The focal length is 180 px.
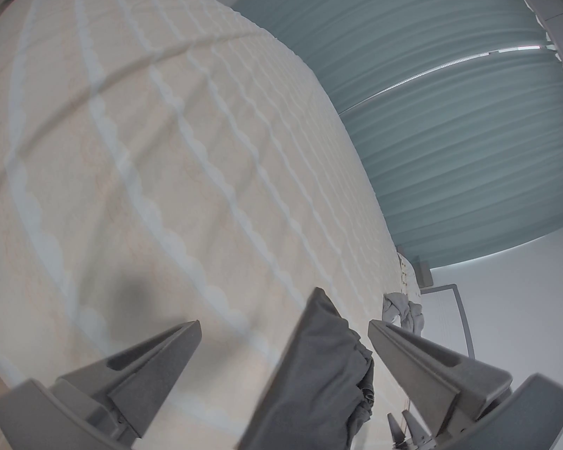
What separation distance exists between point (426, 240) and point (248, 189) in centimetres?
189.5

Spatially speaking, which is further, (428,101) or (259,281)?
(428,101)

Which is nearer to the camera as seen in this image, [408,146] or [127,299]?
[127,299]

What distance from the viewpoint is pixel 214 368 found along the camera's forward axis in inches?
4.41

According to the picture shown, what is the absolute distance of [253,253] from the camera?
0.605ft

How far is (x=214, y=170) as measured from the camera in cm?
17.5

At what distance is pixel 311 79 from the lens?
2.658 feet

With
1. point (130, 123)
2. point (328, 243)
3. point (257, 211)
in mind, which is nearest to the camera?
point (130, 123)

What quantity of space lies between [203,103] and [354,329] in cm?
44.7

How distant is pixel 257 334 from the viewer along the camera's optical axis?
0.154 metres

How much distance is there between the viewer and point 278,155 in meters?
0.280

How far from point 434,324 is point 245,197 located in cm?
162.2

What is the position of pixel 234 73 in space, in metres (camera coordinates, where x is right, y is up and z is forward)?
(-0.079, 0.256, 0.252)

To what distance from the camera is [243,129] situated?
0.754 feet

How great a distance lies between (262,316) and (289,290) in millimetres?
53

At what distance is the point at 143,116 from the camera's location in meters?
0.125

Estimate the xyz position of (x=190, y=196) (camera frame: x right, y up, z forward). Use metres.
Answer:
(-0.079, 0.025, 0.148)

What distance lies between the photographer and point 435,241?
1.408 m

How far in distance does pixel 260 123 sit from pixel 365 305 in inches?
17.71

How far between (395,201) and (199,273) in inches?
67.56

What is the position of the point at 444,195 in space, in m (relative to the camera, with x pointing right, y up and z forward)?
(1.368, 0.269, 1.207)

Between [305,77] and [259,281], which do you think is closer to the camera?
[259,281]

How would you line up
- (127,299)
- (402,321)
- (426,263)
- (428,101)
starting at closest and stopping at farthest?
(127,299)
(402,321)
(428,101)
(426,263)
